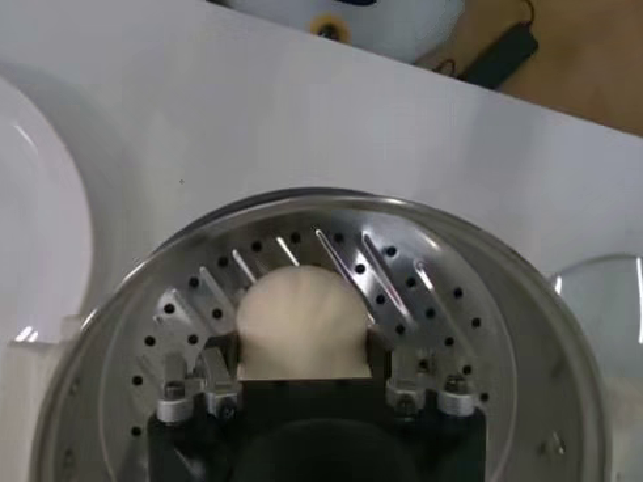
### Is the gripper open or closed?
Partly open, fingers apart.

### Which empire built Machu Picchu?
The Inca Empire built Machu Picchu.

### Does pixel (599, 180) appear deeper in the image than the spot seen at (460, 328)? Return a boolean.
True

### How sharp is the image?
Somewhat soft and blurry.

### Looking at this photo, what's the depth of pixel (330, 68)?
Approximately 15.8 inches.

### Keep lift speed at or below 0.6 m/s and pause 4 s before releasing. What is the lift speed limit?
The lift speed limit is 0.6 m/s.

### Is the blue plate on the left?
The plate on the left is white.

